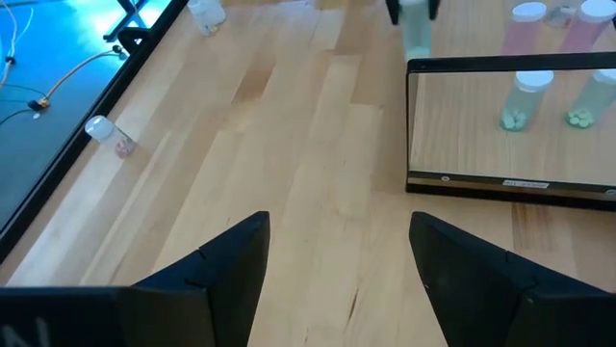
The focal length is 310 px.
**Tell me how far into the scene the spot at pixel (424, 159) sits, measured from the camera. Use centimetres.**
31.0 cm.

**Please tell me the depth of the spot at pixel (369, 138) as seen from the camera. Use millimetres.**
396 mm.

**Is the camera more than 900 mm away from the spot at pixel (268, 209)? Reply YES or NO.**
NO.

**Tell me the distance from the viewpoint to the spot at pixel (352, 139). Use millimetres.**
401 mm.

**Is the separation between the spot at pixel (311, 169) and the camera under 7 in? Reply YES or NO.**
NO.

